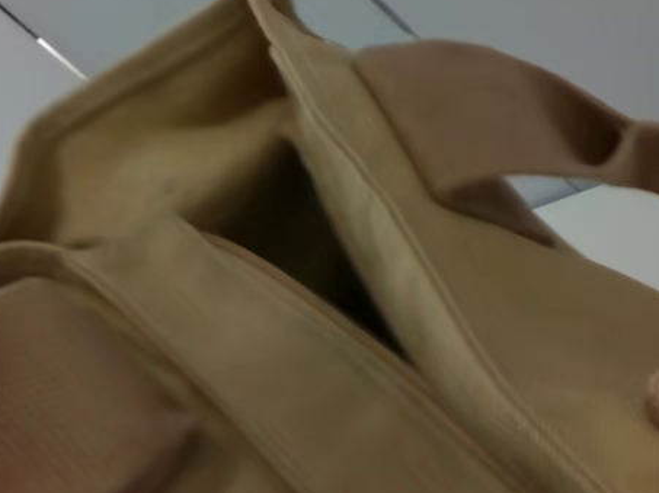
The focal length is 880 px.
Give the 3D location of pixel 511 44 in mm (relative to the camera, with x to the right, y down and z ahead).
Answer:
(117, -130, 566)

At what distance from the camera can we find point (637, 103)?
55.6cm

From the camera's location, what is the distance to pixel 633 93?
1.807 feet

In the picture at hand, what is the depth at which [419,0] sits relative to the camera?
0.574m

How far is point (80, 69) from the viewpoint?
85.6 cm

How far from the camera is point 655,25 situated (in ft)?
1.657

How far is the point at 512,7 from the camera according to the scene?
54.3cm

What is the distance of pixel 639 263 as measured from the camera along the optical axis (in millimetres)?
545

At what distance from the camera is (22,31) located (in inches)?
33.75

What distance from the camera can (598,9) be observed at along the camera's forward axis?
514 mm
